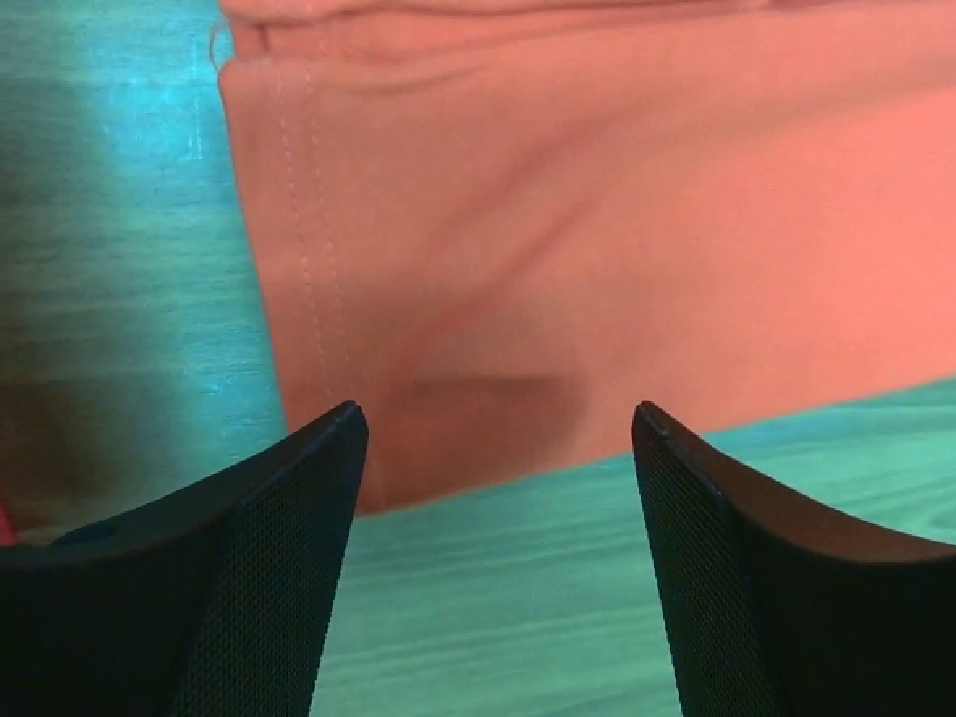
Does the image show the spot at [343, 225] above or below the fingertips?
above
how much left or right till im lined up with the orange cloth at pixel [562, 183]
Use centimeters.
1.7 centimeters right
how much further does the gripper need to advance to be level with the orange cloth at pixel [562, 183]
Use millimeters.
50 millimeters
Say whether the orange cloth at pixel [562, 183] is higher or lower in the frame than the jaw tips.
higher
